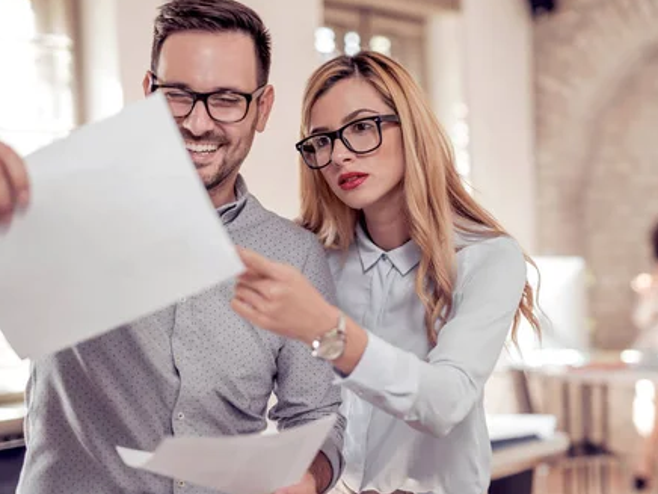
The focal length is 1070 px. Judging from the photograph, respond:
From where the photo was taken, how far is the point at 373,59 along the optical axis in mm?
1745

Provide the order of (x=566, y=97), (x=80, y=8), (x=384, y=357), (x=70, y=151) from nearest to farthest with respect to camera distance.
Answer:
(x=70, y=151), (x=384, y=357), (x=80, y=8), (x=566, y=97)

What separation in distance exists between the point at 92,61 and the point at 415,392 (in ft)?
11.7

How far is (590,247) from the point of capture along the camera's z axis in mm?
7534

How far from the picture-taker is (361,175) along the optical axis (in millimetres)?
1678

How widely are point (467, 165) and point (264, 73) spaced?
17.3 ft

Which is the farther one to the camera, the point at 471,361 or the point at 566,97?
the point at 566,97

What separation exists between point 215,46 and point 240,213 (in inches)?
9.8

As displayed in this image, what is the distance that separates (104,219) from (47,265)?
0.07m

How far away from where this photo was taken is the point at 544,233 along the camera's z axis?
7.19m

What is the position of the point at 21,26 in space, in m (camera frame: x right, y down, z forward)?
(-1.27, -0.91, 4.49)

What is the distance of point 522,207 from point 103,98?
11.3 ft

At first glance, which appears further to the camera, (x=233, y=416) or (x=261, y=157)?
(x=261, y=157)

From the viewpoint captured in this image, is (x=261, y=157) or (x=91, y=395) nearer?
(x=91, y=395)

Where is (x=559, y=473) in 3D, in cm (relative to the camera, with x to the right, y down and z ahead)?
(153, 150, 699)

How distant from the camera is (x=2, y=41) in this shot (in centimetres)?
440

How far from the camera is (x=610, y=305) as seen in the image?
7424 mm

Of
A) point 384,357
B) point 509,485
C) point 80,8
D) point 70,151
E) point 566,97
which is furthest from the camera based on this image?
point 566,97

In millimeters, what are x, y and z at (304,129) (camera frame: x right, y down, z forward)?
(-41, -194, 1765)

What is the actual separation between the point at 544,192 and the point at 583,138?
459 mm

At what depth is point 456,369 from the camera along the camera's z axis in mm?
1451

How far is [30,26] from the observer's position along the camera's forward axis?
454 cm

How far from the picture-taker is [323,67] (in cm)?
176
